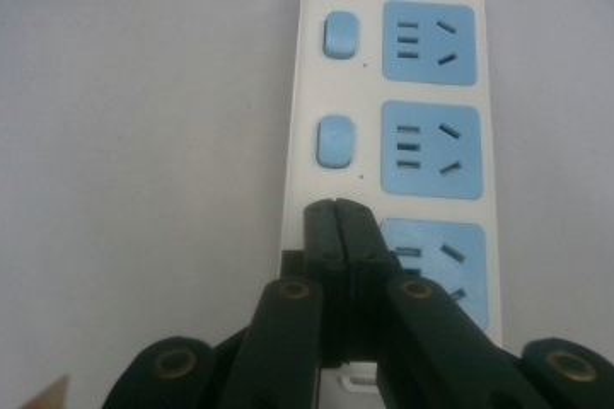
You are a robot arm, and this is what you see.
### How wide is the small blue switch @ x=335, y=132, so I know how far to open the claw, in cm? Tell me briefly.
From the image, the width of the small blue switch @ x=335, y=132 is estimated at 1.2cm.

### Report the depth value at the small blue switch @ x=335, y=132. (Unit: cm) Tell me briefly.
In this image, the depth of the small blue switch @ x=335, y=132 is roughly 12.5cm.

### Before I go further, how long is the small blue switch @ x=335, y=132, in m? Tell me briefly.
The estimated length of the small blue switch @ x=335, y=132 is 0.018m.

